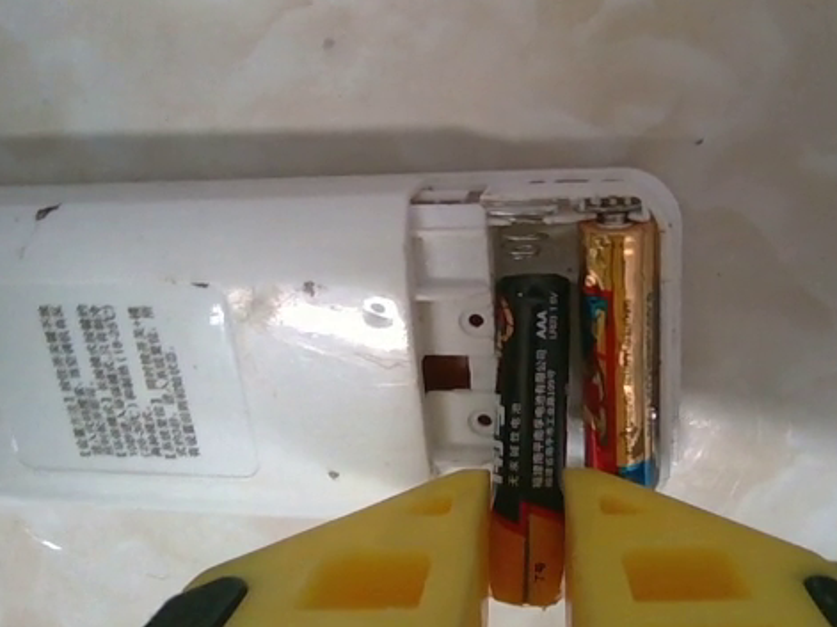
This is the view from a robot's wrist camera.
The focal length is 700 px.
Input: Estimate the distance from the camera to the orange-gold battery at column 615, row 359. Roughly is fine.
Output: 0.09m
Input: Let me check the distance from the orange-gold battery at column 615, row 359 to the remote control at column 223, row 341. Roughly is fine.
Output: 0.06m
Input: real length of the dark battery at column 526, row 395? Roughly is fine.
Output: 0.04m
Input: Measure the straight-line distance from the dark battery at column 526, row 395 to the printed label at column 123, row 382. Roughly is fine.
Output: 0.06m
